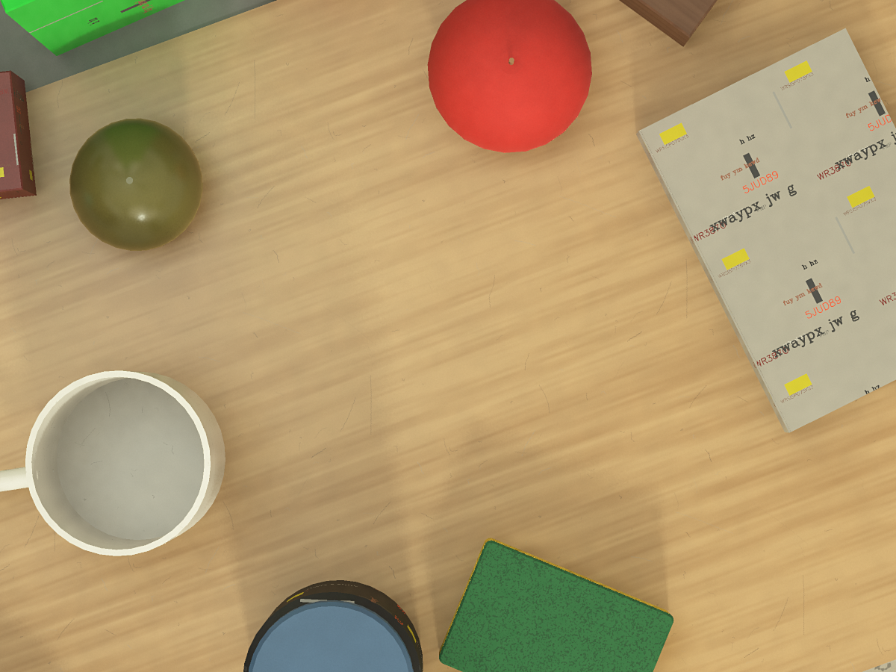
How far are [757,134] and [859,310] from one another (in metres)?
0.103

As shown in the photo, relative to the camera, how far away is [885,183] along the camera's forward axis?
158.8 cm

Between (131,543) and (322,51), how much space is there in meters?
0.270

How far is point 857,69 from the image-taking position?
1.589m

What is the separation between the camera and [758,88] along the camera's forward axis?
1589 millimetres

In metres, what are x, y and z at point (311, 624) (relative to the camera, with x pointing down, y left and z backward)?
(0.137, 0.065, -1.487)

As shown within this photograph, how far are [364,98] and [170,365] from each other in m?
0.170

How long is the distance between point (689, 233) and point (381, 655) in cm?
27.5

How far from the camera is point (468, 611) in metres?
1.573

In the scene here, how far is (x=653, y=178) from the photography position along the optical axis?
5.282 ft

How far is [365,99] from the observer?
161.1 centimetres

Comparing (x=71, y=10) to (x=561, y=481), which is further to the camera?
(x=561, y=481)

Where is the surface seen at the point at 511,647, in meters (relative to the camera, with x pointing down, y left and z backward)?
(0.157, -0.032, -1.573)

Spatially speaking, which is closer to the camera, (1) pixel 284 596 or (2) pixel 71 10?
(2) pixel 71 10

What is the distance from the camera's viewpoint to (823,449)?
63.30 inches

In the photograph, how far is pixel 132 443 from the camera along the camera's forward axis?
1604 millimetres
